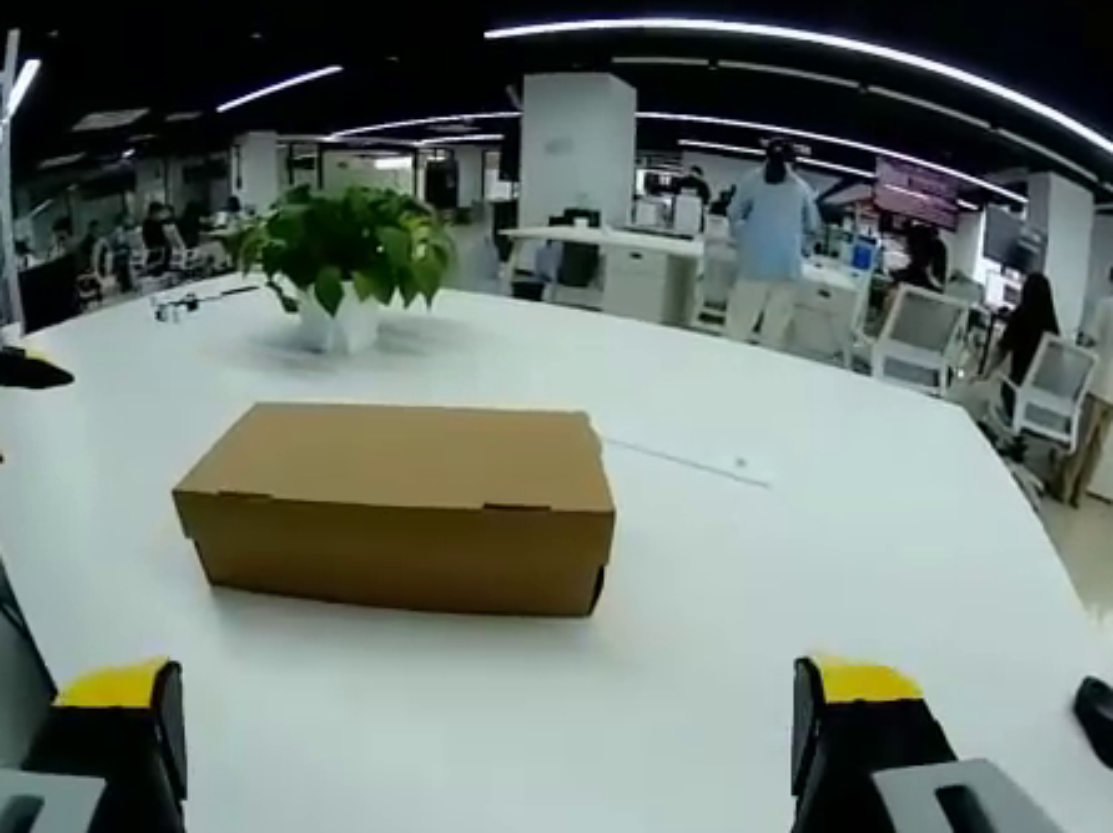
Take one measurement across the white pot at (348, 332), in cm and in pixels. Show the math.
Actual span ≈ 13.6 cm
Opposite edges: (300, 317), (378, 317)
Span in the image = 378 - 300 = 78 px
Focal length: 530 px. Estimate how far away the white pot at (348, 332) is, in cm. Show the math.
Depth = focal length × actual span / span in the image = 530 × 13.6 / 78 = 92.4 cm
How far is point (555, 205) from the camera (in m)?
5.434
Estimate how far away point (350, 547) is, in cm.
32.9
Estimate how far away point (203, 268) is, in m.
4.649
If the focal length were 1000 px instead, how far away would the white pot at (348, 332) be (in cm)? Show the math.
Depth = focal length × actual span / span in the image = 1000 × 13.6 / 78 = 174.4 cm
